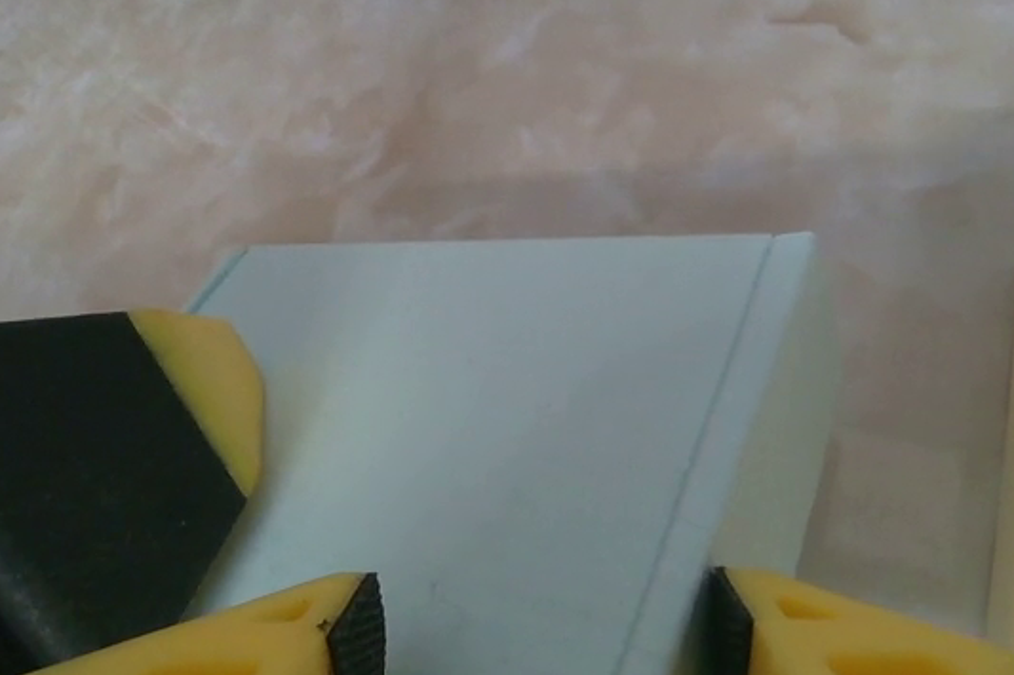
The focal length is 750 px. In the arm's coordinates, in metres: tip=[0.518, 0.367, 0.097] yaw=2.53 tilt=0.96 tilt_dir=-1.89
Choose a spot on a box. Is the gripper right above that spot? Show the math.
Box: at (499, 434)
Where the gripper would land: (546, 611)
Gap right in the picture ≈ -0.009 m
Gap up in the picture ≈ 0.025 m
Picture right, in the arm's axes = (cos(yaw), sin(yaw)) = (cos(2.53), sin(2.53)) = (-0.819, 0.574)
Picture up, in the arm's axes = (-sin(yaw), cos(yaw)) = (-0.574, -0.819)
Move = gap right * picture right + gap up * picture up = -0.009 * (-0.819, 0.574) + 0.025 * (-0.574, -0.819) = (-0.007, -0.026) m
New position = tip + move = (0.518, 0.367) + (-0.007, -0.026) = (0.511, 0.341) m
Length of the move = sqrt((-0.007)^2 + (-0.026)^2) = 0.027 m
Lined up (within 0.02 m)? 0.027 >= 0.02, so no
